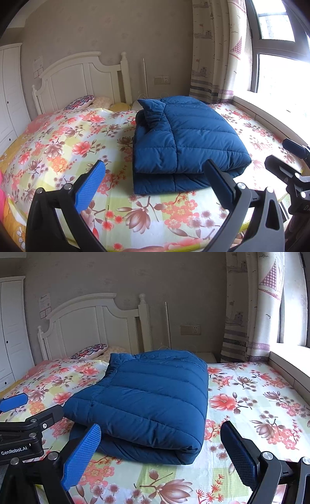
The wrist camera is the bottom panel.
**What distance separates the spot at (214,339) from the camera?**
1.240 m

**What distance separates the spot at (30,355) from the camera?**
1.708 m

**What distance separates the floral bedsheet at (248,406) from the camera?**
0.331 m

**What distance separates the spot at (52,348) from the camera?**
1.601 m

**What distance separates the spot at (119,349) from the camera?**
1.381 m

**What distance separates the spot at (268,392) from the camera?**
0.368 m

